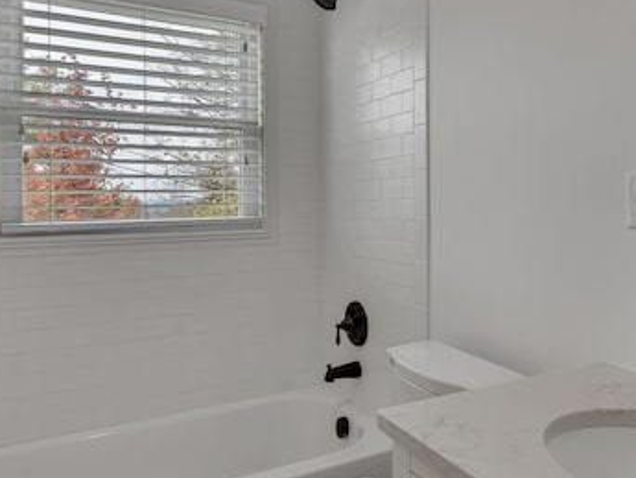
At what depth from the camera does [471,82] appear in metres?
1.76

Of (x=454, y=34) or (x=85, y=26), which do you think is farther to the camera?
(x=85, y=26)

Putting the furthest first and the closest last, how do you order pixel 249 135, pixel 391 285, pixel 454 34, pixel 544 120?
pixel 249 135, pixel 391 285, pixel 454 34, pixel 544 120

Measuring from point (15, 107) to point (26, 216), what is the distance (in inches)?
16.1

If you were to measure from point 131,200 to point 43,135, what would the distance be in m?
0.40

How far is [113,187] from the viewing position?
2.53 m

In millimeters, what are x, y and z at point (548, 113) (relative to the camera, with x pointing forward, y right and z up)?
(1445, 606, 330)

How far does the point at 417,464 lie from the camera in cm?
96

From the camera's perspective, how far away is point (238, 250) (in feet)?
8.99

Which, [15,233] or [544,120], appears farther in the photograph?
[15,233]

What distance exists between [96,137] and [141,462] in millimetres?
1294

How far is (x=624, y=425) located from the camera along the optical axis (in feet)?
3.32

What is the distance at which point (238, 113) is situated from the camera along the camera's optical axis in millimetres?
2715

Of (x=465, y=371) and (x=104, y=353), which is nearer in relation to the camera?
(x=465, y=371)

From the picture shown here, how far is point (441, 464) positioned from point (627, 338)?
2.11ft

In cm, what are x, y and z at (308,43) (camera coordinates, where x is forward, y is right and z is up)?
(279, -4, 94)

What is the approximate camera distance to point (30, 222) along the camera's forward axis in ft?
7.98

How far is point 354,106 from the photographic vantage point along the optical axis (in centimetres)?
250

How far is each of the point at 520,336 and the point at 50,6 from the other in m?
2.13

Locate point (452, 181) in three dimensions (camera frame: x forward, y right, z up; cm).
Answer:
(187, 45, 19)

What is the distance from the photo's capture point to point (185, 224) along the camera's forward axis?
2652 millimetres

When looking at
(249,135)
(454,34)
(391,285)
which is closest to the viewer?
(454,34)

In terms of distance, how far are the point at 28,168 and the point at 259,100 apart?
3.11 ft
